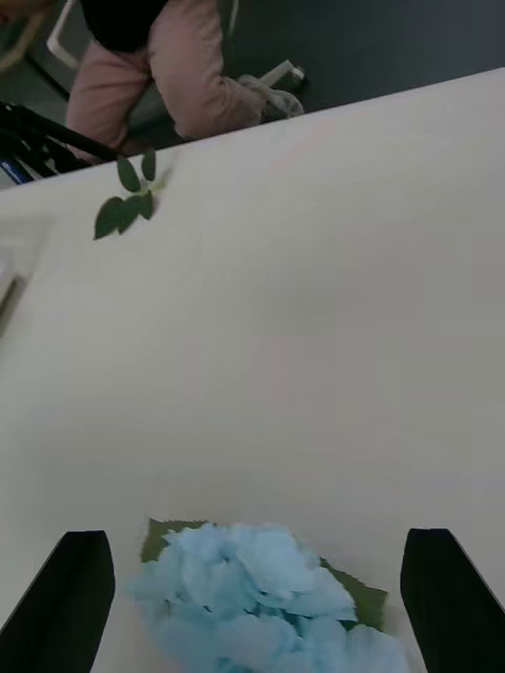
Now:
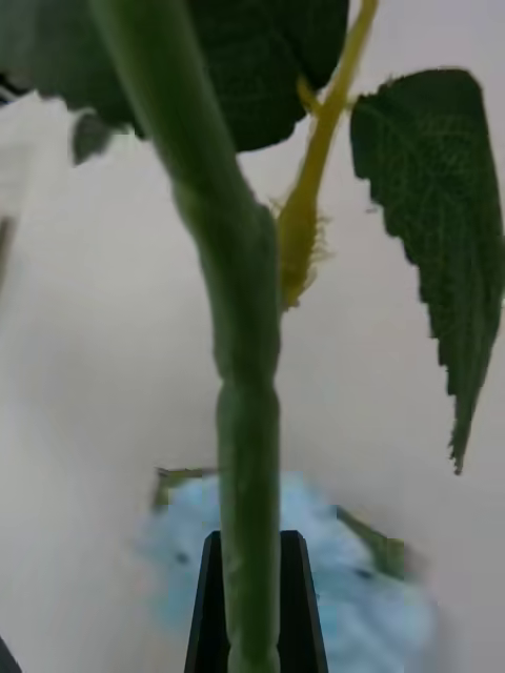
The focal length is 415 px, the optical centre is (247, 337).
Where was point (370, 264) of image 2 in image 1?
[360, 347]
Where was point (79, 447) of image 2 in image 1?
[62, 501]
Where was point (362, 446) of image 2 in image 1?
[348, 504]
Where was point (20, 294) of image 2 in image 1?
[20, 348]
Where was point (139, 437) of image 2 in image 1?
[130, 492]
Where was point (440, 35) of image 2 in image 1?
[417, 182]
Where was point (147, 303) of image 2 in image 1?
[153, 365]
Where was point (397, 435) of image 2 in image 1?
[379, 494]
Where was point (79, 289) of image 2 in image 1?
[84, 348]
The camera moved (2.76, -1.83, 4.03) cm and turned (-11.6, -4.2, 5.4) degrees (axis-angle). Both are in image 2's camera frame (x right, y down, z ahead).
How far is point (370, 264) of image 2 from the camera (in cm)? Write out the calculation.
Same point in image 1: (360, 347)
Lens distortion: small
Without the rotation = (360, 347) rotated by (11.6, 4.2, -5.4) degrees = (392, 249)
Shift in x = 392 - 370 = 22 px
Pixels from centre = 392 - 247 = 145 px
Depth = (focal length * move right - pixels from centre * move ahead) / shift = (415 * 2.76 - 145 * 4.03) / 22 = (1145.4 - 584.35) / 22 = 561.05 / 22 = 25.5 cm
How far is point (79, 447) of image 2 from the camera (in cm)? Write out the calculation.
Same point in image 1: (62, 501)
Lens distortion: small
Without the rotation = (62, 501) rotated by (11.6, 4.2, -5.4) degrees = (118, 421)
Shift in x = 118 - 79 = 39 px
Pixels from centre = 118 - 247 = -129 px
Depth = (focal length * move right - pixels from centre * move ahead) / shift = (415 * 2.76 - (-129) * 4.03) / 39 = (1145.4 - (-519.87)) / 39 = 1665.27 / 39 = 42.7 cm
